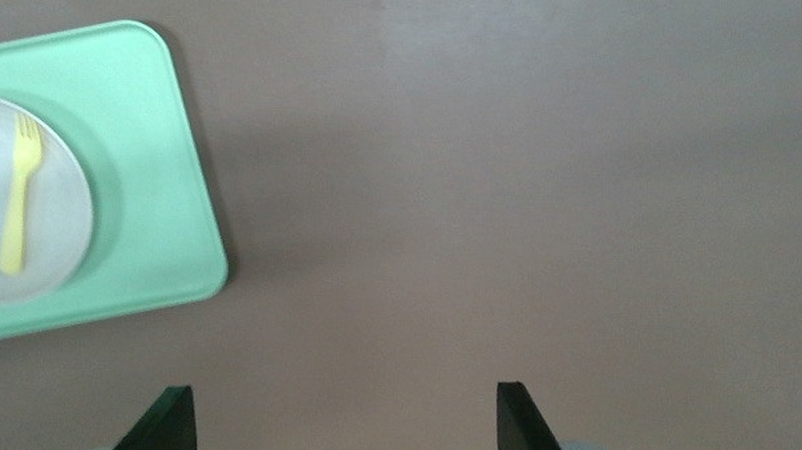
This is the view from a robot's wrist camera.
* **forward gap from fingertips along the tool axis to the tray at pixel column 101, row 81:** 316 mm
* **fingertips → the plate at pixel column 60, row 209:** 436 mm
* **required lateral move for the tray at pixel column 101, row 81:** left
* **the fork at pixel column 27, row 134 offset from gripper (L/R):** left 307 mm
* **the fork at pixel column 27, row 134 approach depth from the gripper tips:** 313 mm
* **Wrist camera up/down from the gripper axis toward the tray at pixel column 101, row 81:** up
